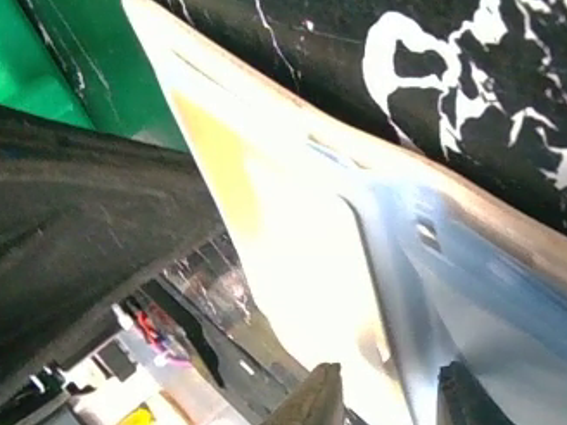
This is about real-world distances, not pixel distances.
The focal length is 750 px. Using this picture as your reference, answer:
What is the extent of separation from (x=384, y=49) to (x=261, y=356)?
0.236 m

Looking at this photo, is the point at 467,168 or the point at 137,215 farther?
the point at 137,215

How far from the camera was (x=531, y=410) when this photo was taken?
4.55 inches

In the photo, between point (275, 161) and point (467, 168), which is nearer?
point (467, 168)

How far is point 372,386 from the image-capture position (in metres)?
0.168

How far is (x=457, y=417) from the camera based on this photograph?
10.7 cm

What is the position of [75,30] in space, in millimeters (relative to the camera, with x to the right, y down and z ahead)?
(-54, -48, 213)

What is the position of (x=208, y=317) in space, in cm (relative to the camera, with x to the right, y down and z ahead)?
(-3.4, 5.0, 36.0)

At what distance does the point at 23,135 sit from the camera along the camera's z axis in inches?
6.36

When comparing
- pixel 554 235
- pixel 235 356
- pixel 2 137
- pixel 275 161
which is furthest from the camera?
pixel 235 356

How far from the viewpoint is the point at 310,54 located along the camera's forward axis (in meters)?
0.117

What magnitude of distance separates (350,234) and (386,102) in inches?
1.14

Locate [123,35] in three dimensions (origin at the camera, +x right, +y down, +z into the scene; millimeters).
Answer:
(-36, -40, 183)

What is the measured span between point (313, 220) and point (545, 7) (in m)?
0.073

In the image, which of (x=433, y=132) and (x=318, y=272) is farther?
(x=318, y=272)

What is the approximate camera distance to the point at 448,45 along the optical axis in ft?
0.290

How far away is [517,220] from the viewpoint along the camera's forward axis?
92mm

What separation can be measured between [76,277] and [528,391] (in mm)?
102

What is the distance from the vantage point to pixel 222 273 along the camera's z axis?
26.8cm

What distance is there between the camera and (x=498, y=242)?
95mm

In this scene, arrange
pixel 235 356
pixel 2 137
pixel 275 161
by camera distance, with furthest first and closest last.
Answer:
pixel 235 356, pixel 2 137, pixel 275 161

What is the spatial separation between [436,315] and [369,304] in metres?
0.021

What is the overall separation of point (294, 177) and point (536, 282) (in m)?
0.053
